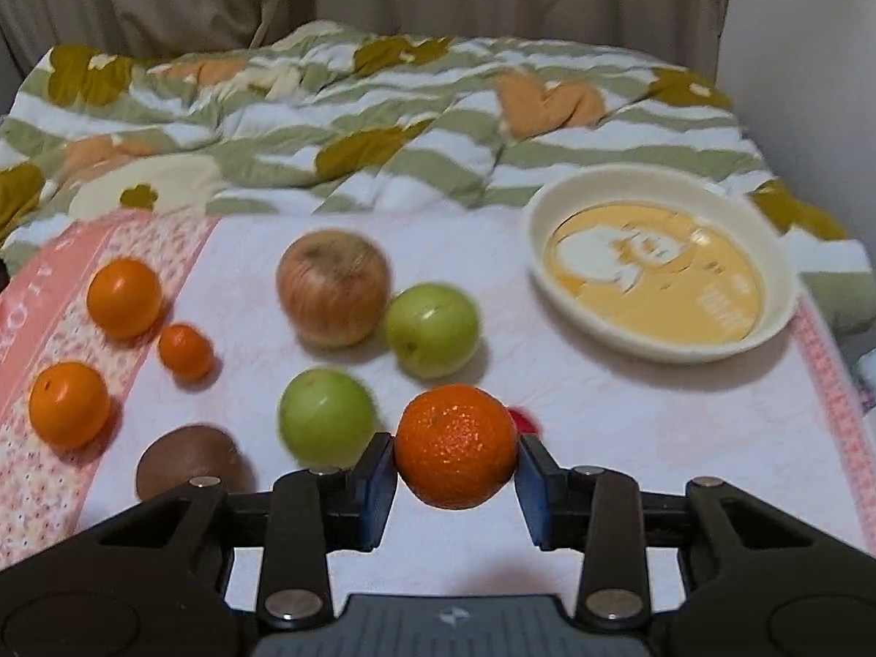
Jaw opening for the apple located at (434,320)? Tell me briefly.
About 2.1 inches.

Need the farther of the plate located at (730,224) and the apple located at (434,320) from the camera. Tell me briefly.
It would be the plate.

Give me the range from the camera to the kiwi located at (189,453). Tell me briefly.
Estimated at 9.5 inches.

